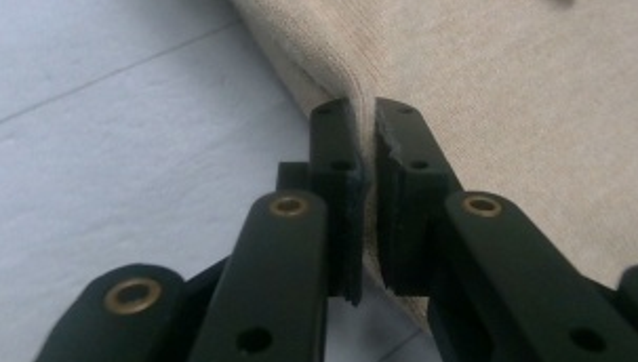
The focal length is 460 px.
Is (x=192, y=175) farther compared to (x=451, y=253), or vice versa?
(x=192, y=175)

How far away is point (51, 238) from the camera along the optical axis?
0.10m

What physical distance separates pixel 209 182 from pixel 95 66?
40 mm

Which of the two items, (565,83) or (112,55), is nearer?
(112,55)

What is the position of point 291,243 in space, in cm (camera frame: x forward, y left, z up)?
(6.8, 0.4, -0.9)

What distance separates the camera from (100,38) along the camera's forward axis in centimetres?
11.5

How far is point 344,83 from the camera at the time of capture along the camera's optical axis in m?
0.10

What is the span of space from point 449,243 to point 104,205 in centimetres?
7.4

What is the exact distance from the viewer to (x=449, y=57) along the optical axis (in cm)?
12.7

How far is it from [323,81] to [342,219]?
3.8 cm

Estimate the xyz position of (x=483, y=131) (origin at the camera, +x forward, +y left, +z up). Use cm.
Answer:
(12.1, -4.4, 1.3)

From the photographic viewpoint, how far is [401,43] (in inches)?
4.88

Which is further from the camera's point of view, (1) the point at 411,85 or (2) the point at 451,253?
(1) the point at 411,85

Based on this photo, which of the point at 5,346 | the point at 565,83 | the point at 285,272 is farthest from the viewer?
the point at 565,83

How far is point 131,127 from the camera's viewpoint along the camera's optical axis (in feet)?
0.36

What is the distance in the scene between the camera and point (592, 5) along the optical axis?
0.490ft

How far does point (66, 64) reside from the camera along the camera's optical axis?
111 millimetres

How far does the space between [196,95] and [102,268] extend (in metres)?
0.05

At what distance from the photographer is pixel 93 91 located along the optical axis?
4.33 inches

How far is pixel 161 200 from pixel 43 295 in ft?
0.10

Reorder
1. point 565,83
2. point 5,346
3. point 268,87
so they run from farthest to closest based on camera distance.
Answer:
point 565,83 → point 268,87 → point 5,346

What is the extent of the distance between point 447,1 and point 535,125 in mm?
45

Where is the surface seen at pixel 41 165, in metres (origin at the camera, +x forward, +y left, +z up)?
(0.103, 0.062, 0.004)
